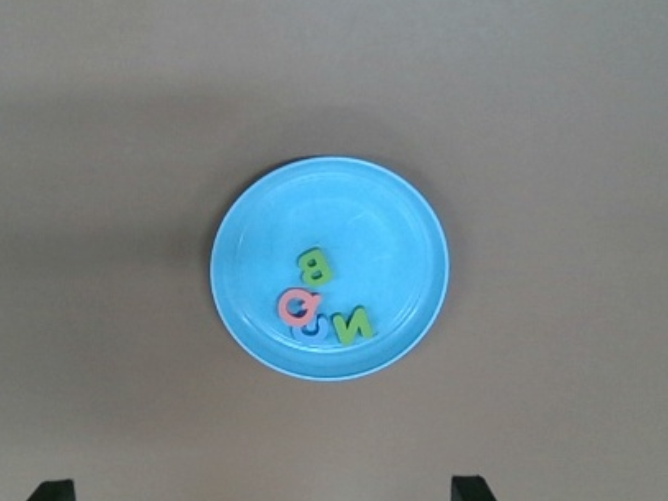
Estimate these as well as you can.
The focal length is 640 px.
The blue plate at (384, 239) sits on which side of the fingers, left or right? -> Pretty sure it's right.
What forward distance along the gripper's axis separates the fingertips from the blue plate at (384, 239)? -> Still 380 mm.
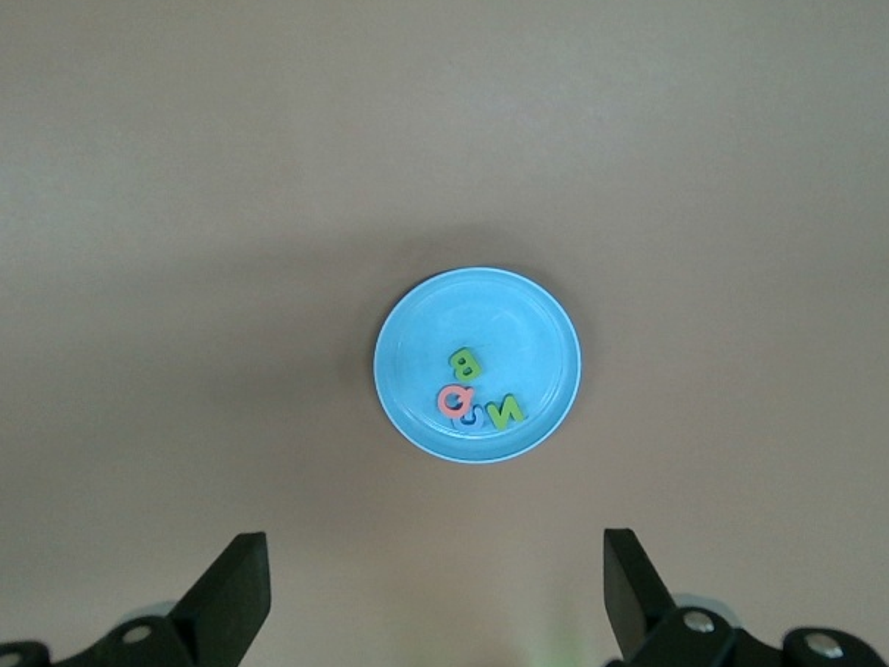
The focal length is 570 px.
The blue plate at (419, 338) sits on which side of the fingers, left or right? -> Pretty sure it's left.
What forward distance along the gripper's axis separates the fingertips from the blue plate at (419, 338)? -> Still 393 mm.
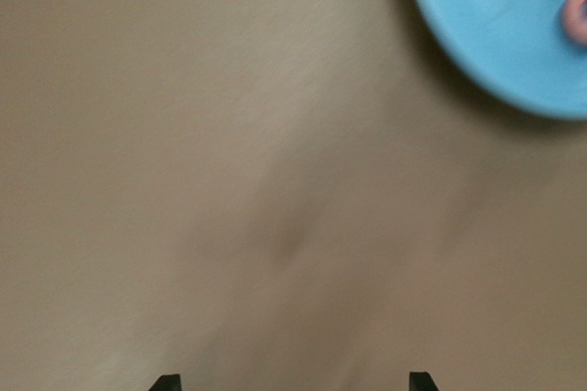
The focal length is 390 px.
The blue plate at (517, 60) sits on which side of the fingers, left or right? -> Pretty sure it's right.
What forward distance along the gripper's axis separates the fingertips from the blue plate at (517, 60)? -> Still 64 mm.
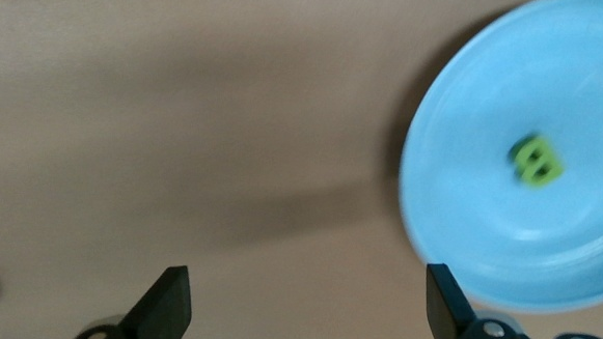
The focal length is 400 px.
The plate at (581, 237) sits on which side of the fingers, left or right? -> Pretty sure it's right.
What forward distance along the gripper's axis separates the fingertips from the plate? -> Still 95 mm.
